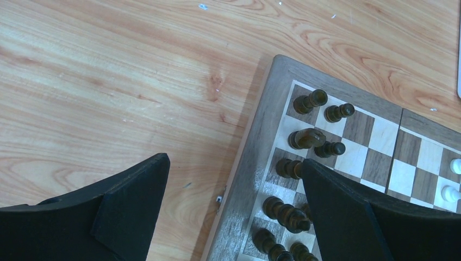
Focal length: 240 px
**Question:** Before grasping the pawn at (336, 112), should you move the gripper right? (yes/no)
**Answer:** yes

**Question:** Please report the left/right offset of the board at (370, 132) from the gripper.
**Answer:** The sideways correction needed to align the end effector with the board at (370, 132) is 13.0 cm right.

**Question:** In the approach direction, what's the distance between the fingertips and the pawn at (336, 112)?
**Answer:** Along the gripper's pointing direction, the pawn at (336, 112) lies ahead of the fingertips by 6.3 cm.

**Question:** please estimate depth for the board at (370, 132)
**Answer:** From where the picture was taken, the board at (370, 132) is about 22.4 cm away.

